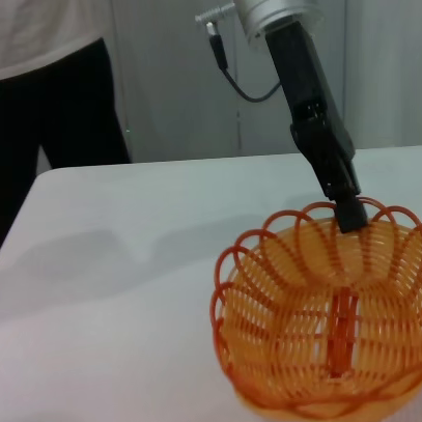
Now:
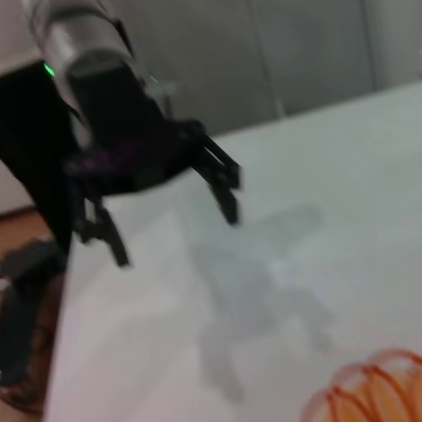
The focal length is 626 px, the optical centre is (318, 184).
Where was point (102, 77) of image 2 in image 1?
moved
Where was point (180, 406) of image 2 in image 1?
[93, 391]
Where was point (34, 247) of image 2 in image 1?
out of view
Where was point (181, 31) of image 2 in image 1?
[164, 82]
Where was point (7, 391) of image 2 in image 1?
out of view
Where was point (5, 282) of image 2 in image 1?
out of view
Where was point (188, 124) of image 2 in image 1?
moved
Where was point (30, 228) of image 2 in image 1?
out of view
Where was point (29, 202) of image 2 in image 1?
out of view
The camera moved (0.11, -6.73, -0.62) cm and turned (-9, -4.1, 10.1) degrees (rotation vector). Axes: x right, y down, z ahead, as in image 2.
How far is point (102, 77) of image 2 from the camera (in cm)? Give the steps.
Same point in image 1: it moved, so can't triangulate
Depth by eye ≈ 38.1 cm
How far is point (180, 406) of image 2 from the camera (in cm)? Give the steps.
Same point in image 1: (93, 391)
Lens distortion: small
Without the rotation = (93, 391) rotated by (9, 4.1, -10.1) degrees = (179, 314)
Disparity in y = 314 - 406 = -92 px
Pixels from centre = 314 - 184 = 130 px
Depth = (focal length * move down - pixels from centre * move ahead) / disparity = (626 * (-6.73) - 130 * (-0.62)) / (-92) = (-4212.98 - (-80.6)) / (-92) = -4132.38 / (-92) = 44.9 cm
